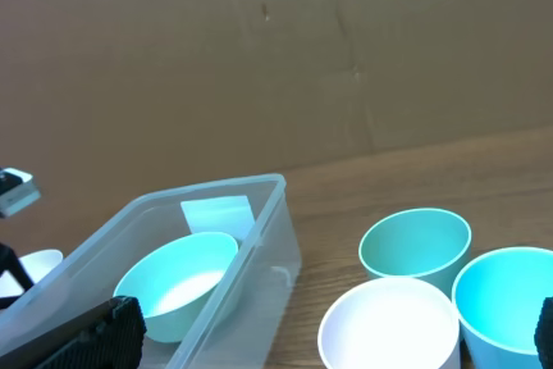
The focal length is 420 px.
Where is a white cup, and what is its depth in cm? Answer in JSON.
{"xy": [391, 326], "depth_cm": 23.6}
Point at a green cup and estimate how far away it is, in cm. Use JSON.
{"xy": [416, 245], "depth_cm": 32.7}
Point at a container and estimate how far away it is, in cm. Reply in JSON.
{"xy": [205, 368], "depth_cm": 24.8}
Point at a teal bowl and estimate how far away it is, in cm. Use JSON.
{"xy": [174, 278], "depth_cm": 43.3}
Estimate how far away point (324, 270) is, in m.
0.421
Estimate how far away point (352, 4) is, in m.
0.551
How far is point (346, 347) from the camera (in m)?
0.229
